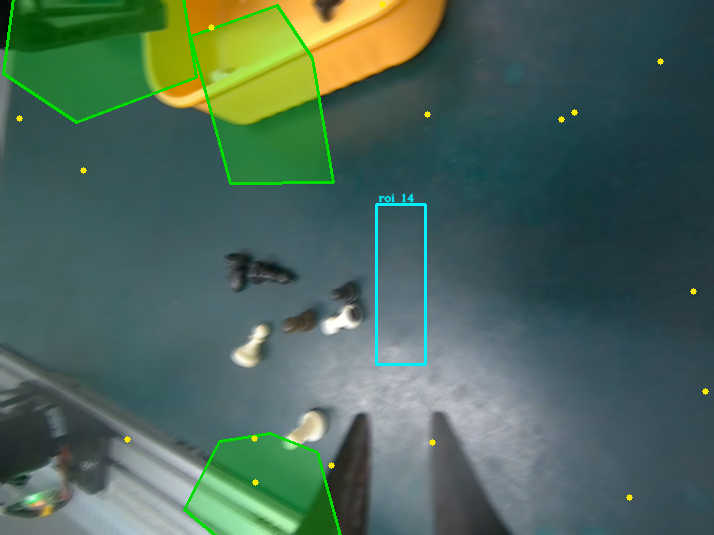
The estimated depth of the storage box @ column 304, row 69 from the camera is 214 mm.
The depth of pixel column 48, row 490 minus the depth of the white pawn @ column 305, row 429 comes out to 160 mm.
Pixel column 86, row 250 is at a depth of 429 mm.
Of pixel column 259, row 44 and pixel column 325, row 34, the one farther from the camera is pixel column 259, row 44.
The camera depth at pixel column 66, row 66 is 473 mm.
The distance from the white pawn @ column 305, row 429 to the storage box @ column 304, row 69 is 252 mm.
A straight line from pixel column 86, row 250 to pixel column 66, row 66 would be 258 mm long.
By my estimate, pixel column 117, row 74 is 416 mm from the camera.
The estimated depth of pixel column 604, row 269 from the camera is 169 mm.
